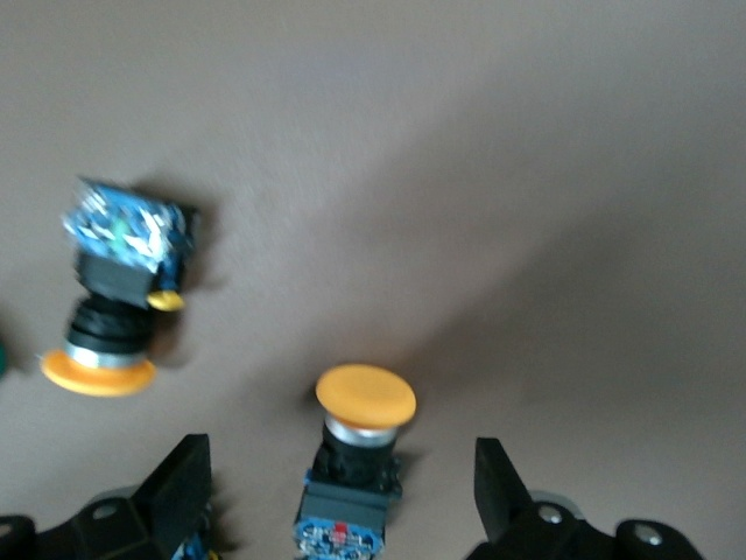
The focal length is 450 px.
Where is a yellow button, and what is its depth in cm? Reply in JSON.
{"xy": [366, 397], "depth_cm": 17.4}
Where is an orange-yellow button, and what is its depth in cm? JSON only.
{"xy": [97, 382], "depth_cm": 16.4}
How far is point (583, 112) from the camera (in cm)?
17.1
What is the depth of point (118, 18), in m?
0.17
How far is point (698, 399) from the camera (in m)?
0.19
